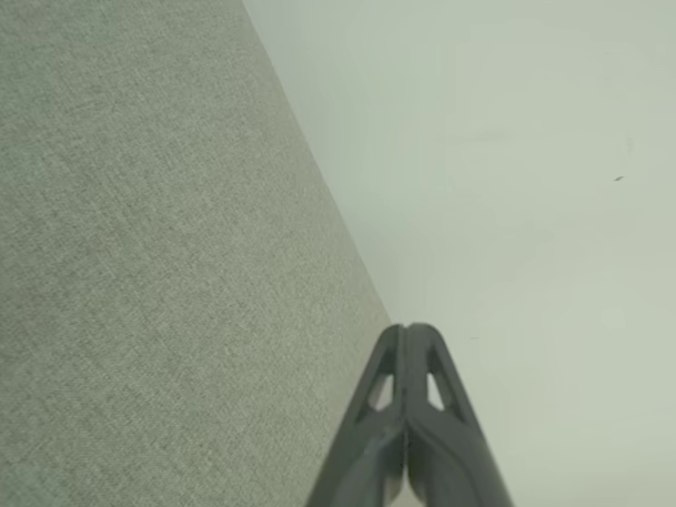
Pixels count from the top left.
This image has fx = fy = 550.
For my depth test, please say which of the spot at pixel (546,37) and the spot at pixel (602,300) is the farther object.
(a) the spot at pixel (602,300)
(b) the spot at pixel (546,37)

(a) the spot at pixel (602,300)

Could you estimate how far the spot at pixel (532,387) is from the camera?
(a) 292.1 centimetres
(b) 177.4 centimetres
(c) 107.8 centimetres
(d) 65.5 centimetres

(d) 65.5 centimetres

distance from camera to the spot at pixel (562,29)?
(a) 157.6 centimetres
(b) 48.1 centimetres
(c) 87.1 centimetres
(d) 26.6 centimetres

(b) 48.1 centimetres

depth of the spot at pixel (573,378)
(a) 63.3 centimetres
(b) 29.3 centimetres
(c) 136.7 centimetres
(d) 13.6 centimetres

(a) 63.3 centimetres

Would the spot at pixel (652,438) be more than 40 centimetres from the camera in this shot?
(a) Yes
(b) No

(a) Yes

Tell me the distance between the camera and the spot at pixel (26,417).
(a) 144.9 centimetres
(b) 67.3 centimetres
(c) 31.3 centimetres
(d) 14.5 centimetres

(d) 14.5 centimetres

